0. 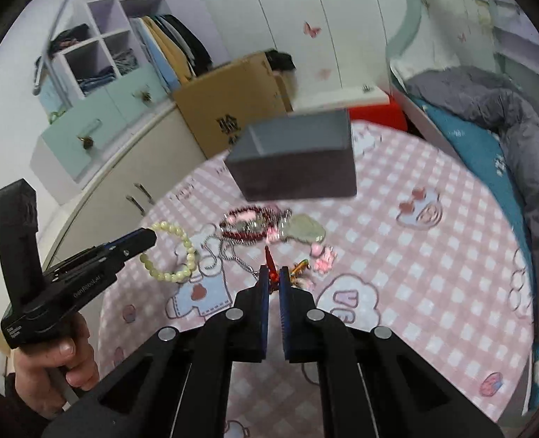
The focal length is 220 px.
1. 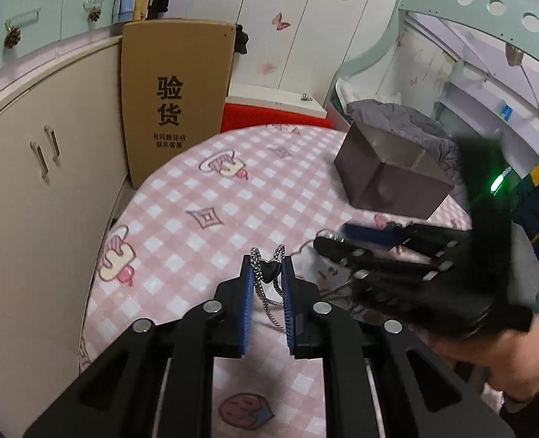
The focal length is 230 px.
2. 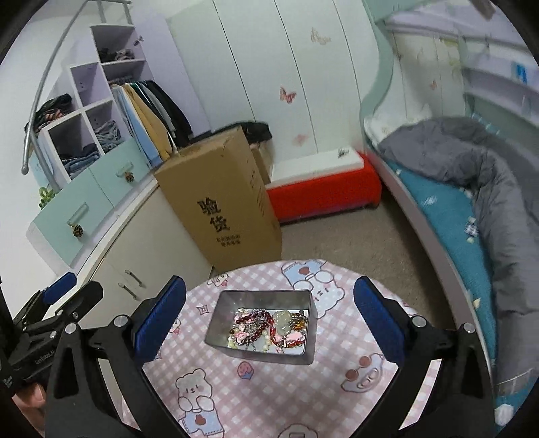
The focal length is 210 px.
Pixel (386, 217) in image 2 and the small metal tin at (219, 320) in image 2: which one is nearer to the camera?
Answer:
small metal tin at (219, 320) in image 2
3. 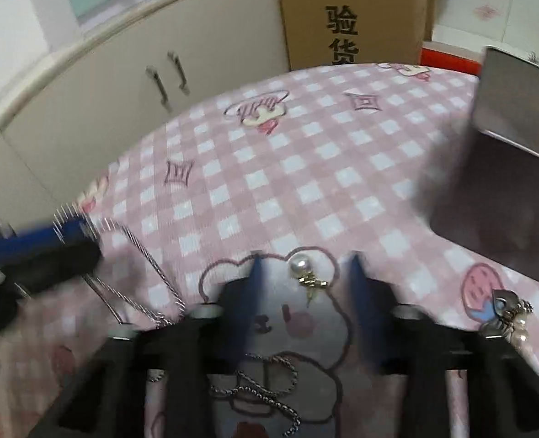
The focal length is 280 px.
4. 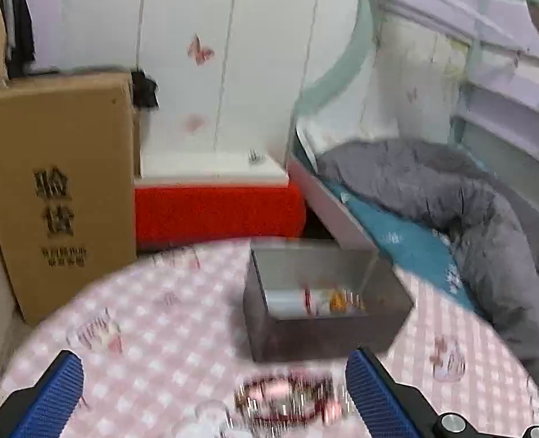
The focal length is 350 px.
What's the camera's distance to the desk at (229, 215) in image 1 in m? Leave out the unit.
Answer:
0.200
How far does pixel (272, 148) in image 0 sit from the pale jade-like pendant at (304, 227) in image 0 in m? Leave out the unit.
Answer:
0.152
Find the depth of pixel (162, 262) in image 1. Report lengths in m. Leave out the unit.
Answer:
0.154
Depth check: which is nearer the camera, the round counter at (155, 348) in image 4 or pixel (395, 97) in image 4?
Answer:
round counter at (155, 348) in image 4
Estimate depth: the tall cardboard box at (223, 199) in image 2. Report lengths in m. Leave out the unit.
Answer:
0.995
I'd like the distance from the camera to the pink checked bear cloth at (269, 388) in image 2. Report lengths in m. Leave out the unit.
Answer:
0.224
